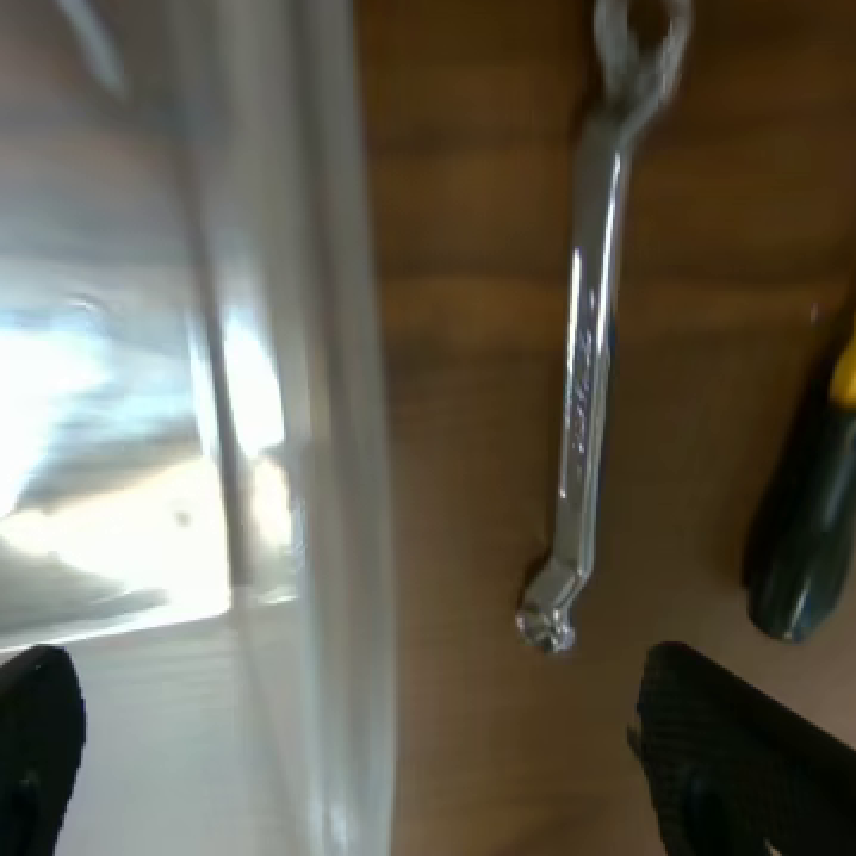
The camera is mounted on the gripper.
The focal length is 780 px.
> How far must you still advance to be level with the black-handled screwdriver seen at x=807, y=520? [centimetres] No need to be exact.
In the gripper's forward direction, the gap from the tips to the black-handled screwdriver measures 10 cm.
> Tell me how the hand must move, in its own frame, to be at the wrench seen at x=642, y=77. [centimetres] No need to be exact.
The three-part move needed to put the fingertips on the wrench is 6 cm to the right, 7 cm up and 9 cm forward.
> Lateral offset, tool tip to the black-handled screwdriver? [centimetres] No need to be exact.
Lining my fingers up with the black-handled screwdriver takes a sideways move of 12 cm to the right.
